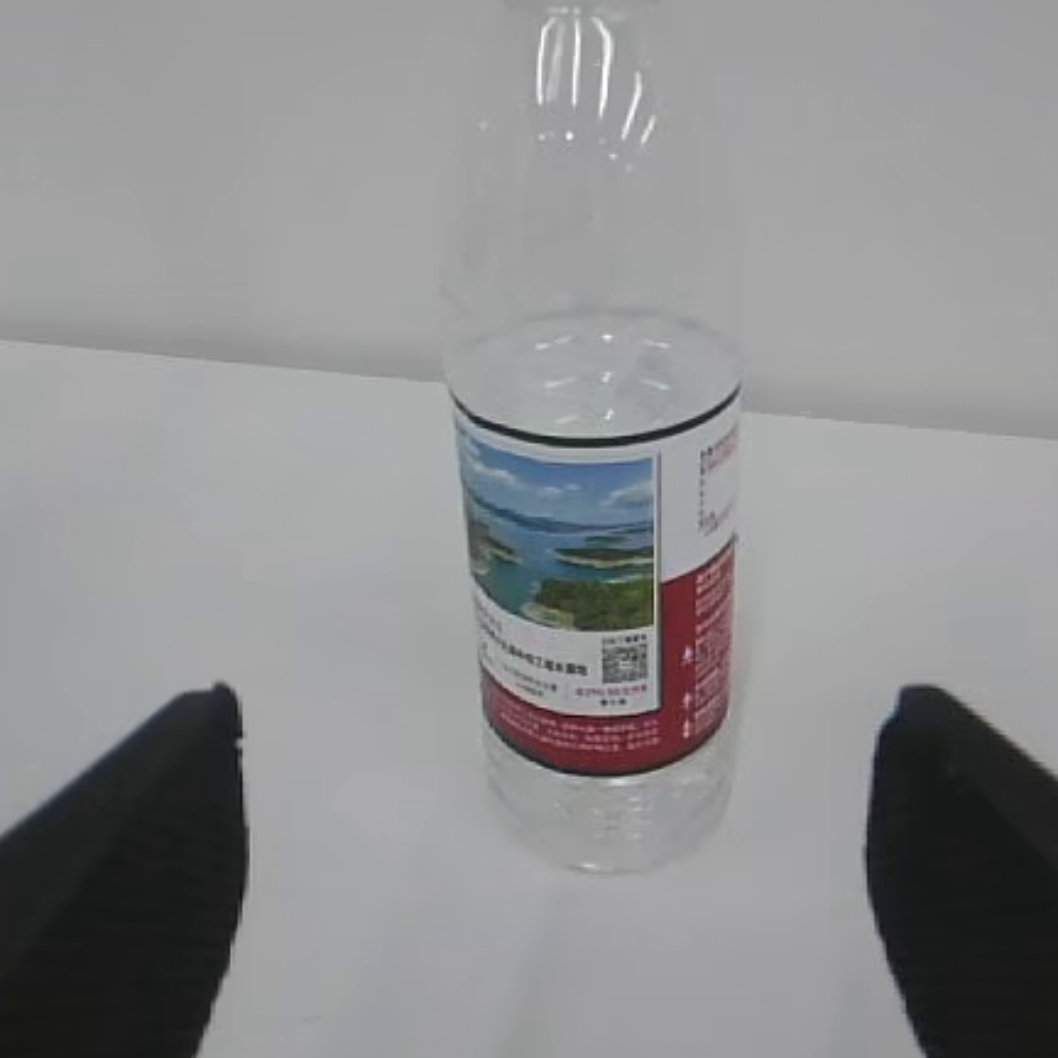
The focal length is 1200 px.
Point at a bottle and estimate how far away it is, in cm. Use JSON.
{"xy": [591, 429], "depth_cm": 23.4}
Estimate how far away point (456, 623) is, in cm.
39.3
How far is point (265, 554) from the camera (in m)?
0.431
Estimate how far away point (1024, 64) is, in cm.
42.4
